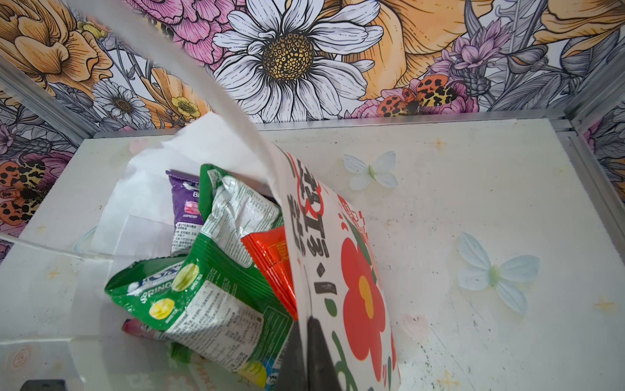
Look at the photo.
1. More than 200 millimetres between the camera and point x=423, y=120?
Yes.
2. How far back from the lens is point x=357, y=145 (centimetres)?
The depth is 45.9 centimetres.
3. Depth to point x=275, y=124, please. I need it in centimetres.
53.8 centimetres.
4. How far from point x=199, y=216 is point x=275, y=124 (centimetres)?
40.6 centimetres
